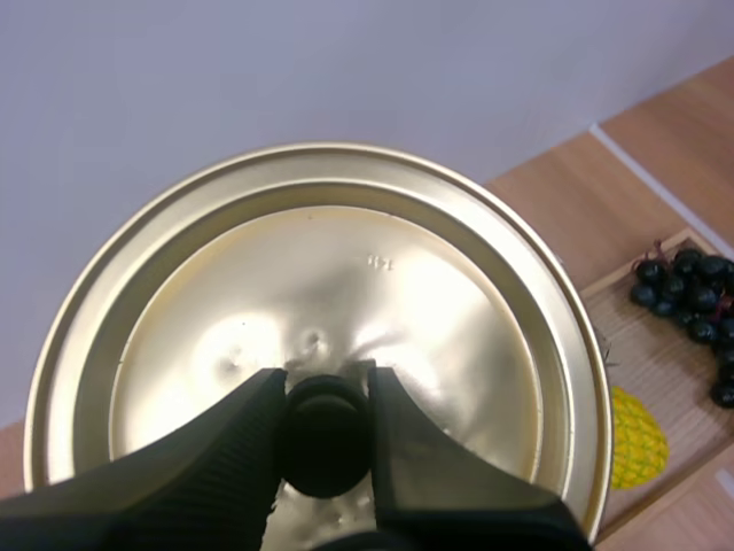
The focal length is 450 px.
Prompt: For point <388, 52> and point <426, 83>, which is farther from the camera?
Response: Point <426, 83>

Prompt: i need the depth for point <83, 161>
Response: 21.4 centimeters

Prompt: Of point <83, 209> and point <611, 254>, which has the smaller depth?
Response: Point <83, 209>

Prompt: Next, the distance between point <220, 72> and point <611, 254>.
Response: 37.8 centimeters

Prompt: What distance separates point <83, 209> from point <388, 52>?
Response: 19.1 centimeters

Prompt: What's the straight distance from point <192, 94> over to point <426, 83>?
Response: 15.4 centimeters

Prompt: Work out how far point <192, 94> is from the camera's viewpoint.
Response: 21.6 centimeters

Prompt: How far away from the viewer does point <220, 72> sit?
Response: 21.4 centimeters

